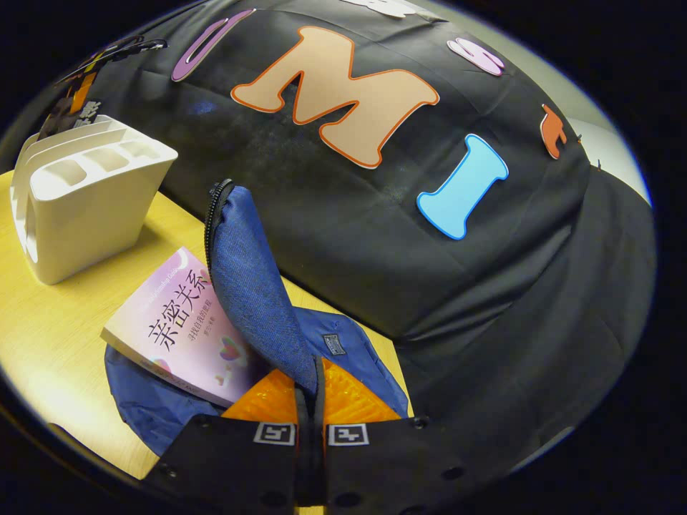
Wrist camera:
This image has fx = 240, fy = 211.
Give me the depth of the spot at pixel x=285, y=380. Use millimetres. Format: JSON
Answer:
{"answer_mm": 98}
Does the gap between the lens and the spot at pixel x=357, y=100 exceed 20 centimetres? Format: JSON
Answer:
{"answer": true}
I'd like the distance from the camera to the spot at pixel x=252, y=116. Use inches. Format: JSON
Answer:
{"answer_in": 14.8}
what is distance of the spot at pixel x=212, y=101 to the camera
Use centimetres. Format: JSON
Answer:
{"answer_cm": 33.9}
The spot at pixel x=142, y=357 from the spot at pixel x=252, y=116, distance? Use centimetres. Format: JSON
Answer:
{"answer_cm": 51.5}
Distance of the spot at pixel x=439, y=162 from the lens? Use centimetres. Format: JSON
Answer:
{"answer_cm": 45.7}
